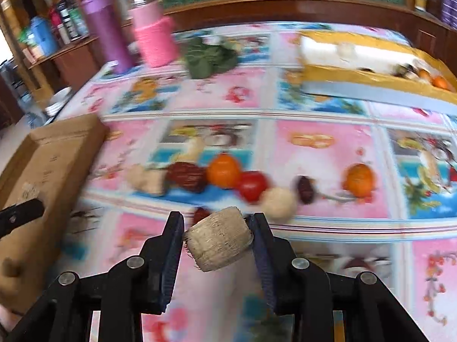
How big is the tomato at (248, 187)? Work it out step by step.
True size ≈ 2.8 cm
Edges: (241, 197), (261, 172)
Apparent size = √((261 - 241)² + (197 - 172)²) = 32 px
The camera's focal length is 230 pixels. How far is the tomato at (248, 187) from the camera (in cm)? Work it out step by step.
Depth = focal length · true size / apparent size = 230 · 2.8 / 32 = 20.1 cm
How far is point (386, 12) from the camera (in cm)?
78.8
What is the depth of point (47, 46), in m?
1.30
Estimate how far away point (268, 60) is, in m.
0.40
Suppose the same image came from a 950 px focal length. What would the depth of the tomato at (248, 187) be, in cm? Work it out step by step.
Depth = focal length · true size / apparent size = 950 · 2.8 / 32 = 83.1 cm
